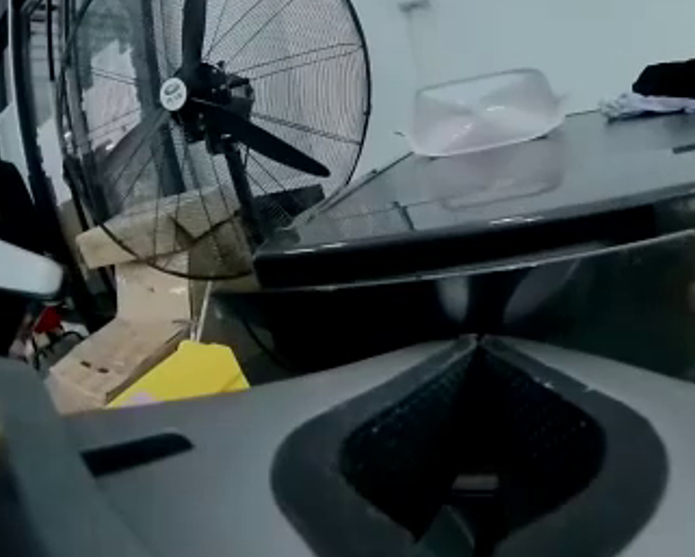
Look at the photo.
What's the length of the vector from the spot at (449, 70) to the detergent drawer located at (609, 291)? Looks like 833 mm.
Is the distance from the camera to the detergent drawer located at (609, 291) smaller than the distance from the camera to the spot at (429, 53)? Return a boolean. True
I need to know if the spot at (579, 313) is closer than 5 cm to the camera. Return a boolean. False
